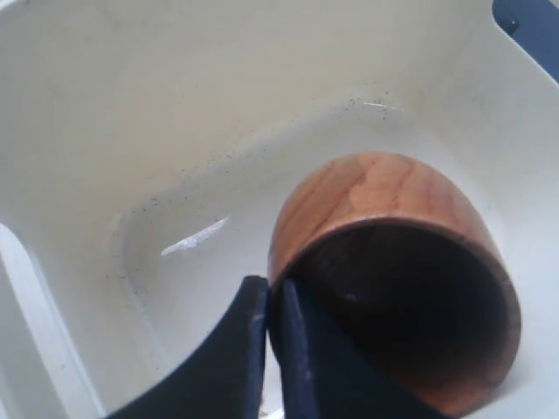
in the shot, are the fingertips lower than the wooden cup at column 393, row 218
Yes.

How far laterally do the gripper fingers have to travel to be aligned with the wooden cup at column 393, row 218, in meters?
0.027 meters right.

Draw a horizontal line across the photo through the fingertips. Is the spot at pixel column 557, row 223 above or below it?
Above.

